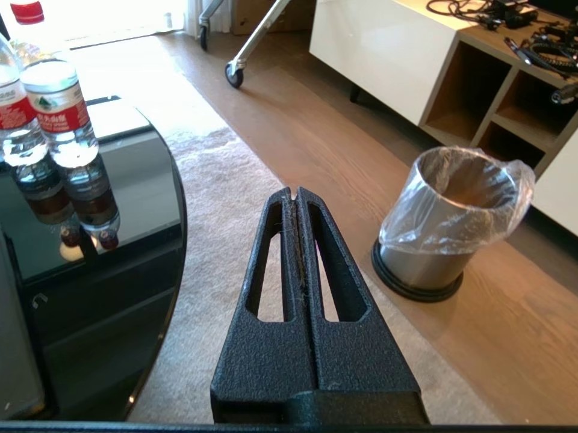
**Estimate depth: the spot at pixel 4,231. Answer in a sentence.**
Its depth is about 43.9 cm.

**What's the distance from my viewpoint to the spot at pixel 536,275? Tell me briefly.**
Maybe 106.4 cm.

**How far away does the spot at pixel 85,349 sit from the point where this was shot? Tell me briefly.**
Depth: 35.5 cm.

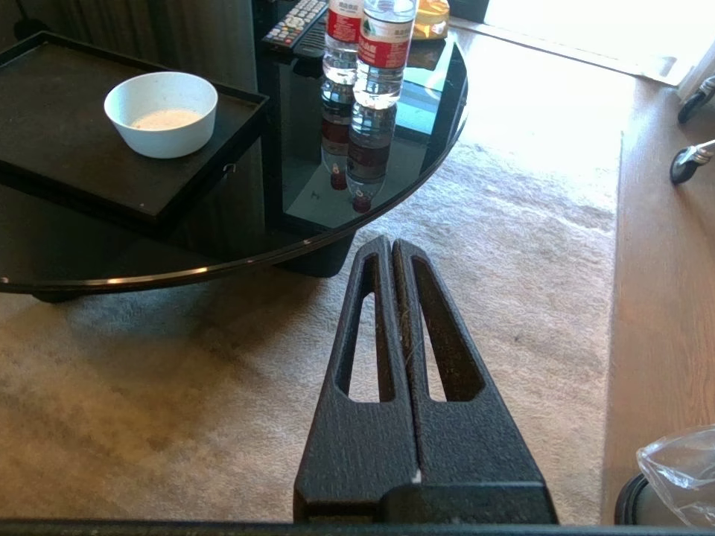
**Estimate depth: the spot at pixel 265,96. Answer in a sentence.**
Its depth is about 60.9 cm.

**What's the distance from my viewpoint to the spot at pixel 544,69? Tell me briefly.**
Maybe 172.3 cm.

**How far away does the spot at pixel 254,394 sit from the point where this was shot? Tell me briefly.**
Depth: 81.8 cm.

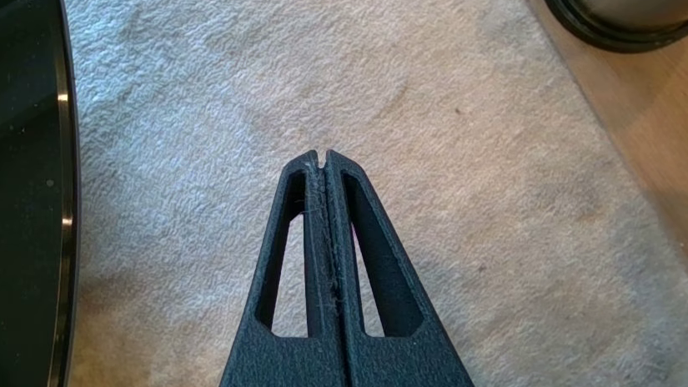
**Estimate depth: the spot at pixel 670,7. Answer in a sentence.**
Its depth is about 63.9 cm.

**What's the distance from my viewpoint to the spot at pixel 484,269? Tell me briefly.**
Maybe 67.4 cm.

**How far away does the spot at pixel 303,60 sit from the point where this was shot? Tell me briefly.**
Depth: 65.7 cm.

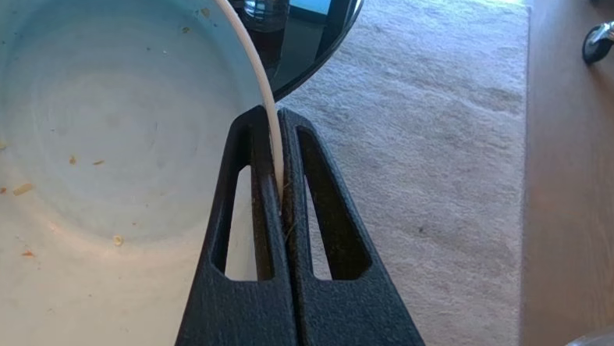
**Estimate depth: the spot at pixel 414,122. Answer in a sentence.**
Its depth is about 117.7 cm.

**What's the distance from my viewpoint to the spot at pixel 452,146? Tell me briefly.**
Maybe 114.8 cm.

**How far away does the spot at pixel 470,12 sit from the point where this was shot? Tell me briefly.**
Depth: 151.4 cm.

